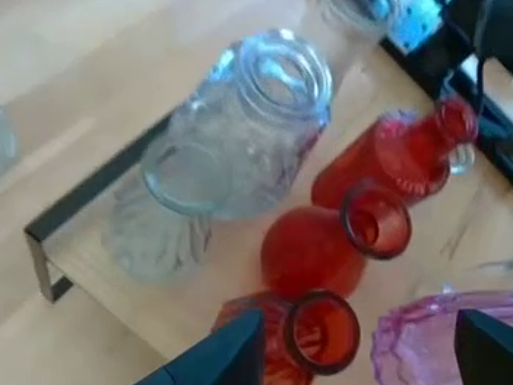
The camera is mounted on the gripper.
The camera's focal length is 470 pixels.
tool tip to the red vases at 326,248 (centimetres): 15.7
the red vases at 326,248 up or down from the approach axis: down
